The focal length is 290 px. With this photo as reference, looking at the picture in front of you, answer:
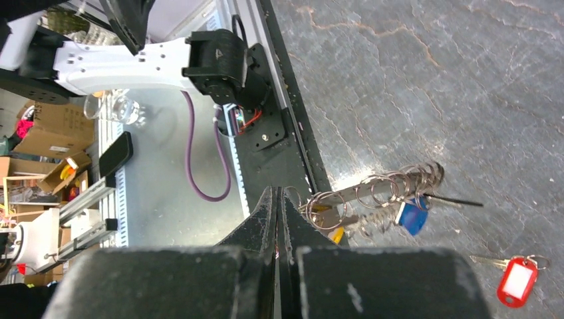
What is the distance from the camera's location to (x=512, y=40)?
1.028 ft

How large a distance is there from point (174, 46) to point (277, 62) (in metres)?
0.18

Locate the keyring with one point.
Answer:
[321, 211]

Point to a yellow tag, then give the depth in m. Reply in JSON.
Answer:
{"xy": [338, 234], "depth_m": 0.380}

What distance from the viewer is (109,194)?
0.72 meters

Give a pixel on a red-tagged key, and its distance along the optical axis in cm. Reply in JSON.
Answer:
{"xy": [515, 280], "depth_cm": 27.3}

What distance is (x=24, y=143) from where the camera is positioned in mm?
2411

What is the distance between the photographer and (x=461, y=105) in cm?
32.9

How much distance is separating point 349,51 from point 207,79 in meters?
0.21

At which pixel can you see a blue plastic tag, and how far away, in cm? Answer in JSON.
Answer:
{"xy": [412, 216], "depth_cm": 33.2}

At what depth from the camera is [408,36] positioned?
14.89 inches

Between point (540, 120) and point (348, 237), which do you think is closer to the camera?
point (540, 120)

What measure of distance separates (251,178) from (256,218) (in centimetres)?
37.6

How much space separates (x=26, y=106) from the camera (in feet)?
8.07

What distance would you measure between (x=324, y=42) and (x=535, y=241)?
364mm

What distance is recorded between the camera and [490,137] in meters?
0.31

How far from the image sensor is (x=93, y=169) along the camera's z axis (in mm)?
2506

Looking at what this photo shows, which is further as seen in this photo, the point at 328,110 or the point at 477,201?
the point at 328,110

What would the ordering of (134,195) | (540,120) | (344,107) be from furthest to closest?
(134,195) → (344,107) → (540,120)

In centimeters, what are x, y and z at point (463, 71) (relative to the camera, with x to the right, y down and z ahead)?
(21.5, -10.4, 33.4)

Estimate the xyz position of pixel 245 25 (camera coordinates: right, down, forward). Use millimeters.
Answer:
(-70, -264, 559)
